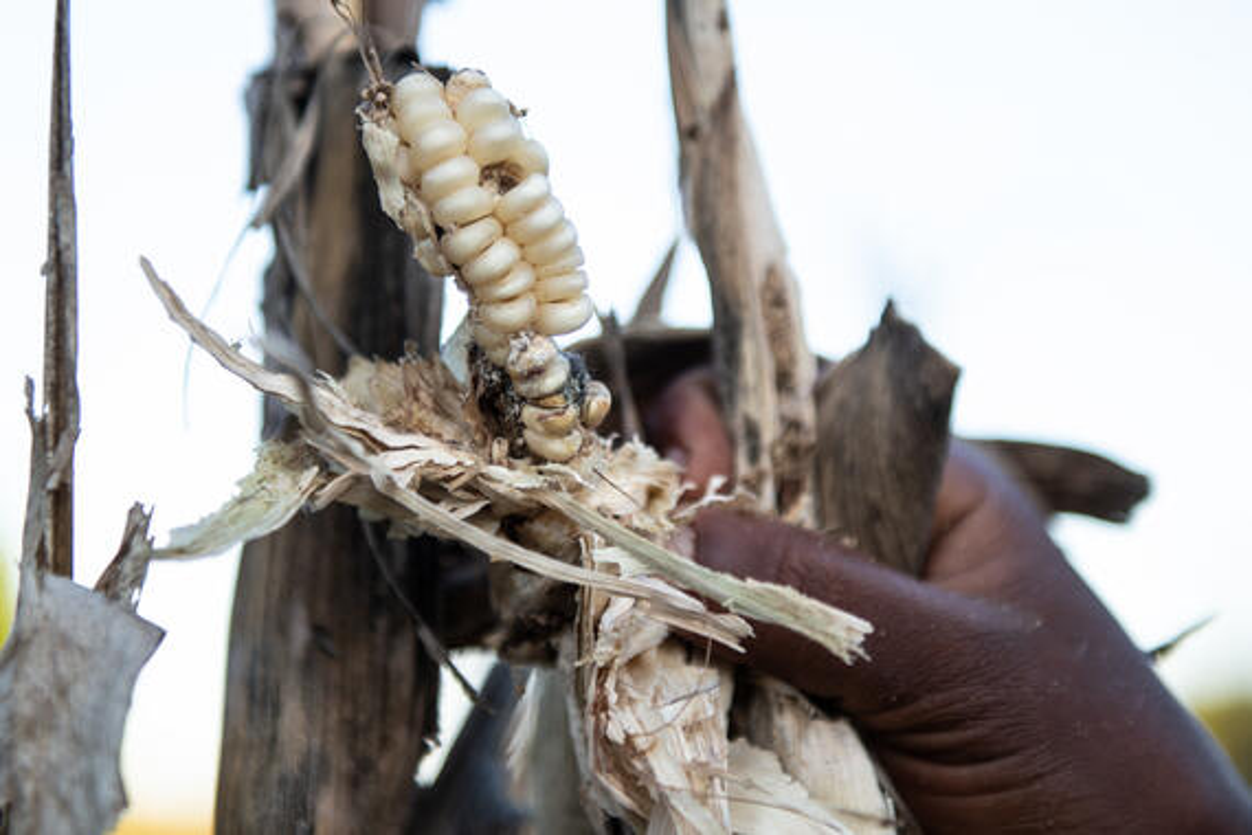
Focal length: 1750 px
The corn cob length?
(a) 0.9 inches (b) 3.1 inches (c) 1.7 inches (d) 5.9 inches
b
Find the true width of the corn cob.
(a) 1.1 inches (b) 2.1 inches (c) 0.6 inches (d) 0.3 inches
a
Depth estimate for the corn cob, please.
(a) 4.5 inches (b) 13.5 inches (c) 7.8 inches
b
